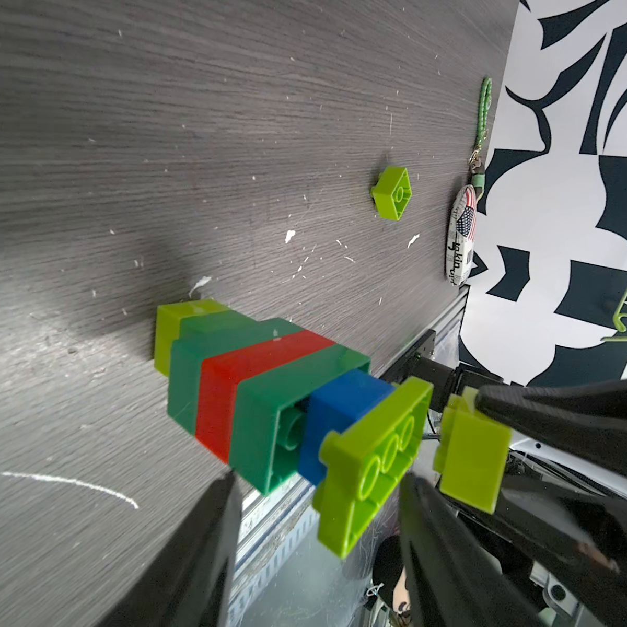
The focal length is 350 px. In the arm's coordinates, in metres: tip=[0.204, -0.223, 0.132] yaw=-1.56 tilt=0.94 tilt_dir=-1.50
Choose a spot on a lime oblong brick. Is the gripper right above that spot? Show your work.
Lime oblong brick: at (373, 461)
Going straight down, the gripper lands at: (104, 354)
Offset right in the image: about 0.015 m
Offset up in the image: about 0.007 m (measured parallel to the ground, though from here the point appears below the landing spot)
Image right, in the arm's axes = (cos(yaw), sin(yaw)) = (cos(-1.56), sin(-1.56)) = (0.011, -1.000)
Image up, in the arm's axes = (-sin(yaw), cos(yaw)) = (1.000, 0.011)
Move = offset right * image right + offset up * image up = 0.015 * (0.011, -1.000) + 0.007 * (1.000, 0.011) = (0.007, -0.015) m
Target = tip + move = (0.204, -0.223) + (0.007, -0.015) = (0.211, -0.238) m
Distance to move = sqrt(0.007^2 + (-0.015)^2) = 0.017 m
Lined up (within 0.02 m)? 0.017 < 0.02, so yes
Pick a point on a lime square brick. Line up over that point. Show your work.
Lime square brick: at (473, 461)
Going straight down, the gripper lands at: (104, 354)
Offset right in the image: about 0.059 m
Offset up in the image: about -0.019 m
Image right, in the arm's axes = (cos(yaw), sin(yaw)) = (cos(-1.56), sin(-1.56)) = (0.011, -1.000)
Image up, in the arm's axes = (-sin(yaw), cos(yaw)) = (1.000, 0.011)
Move = offset right * image right + offset up * image up = 0.059 * (0.011, -1.000) + (-0.019) * (1.000, 0.011) = (-0.018, -0.059) m
Target = tip + move = (0.204, -0.223) + (-0.018, -0.059) = (0.186, -0.282) m
Distance to move = sqrt((-0.018)^2 + (-0.059)^2) = 0.062 m
Lined up before moving (within 0.02 m)? 0.062 >= 0.02, so no
